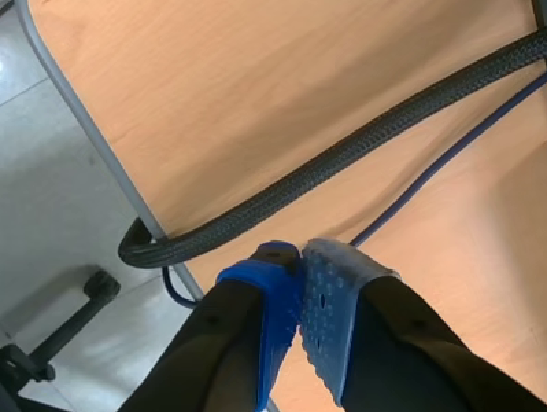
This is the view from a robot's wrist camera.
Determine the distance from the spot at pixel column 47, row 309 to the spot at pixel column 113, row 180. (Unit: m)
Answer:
0.335 metres
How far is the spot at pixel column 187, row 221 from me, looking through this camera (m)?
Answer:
0.316 metres
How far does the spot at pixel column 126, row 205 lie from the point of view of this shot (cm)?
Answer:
106.9 centimetres
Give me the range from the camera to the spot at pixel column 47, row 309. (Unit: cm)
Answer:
113.0 centimetres
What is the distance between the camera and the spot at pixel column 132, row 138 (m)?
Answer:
0.294 metres
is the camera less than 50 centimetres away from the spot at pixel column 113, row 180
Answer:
no
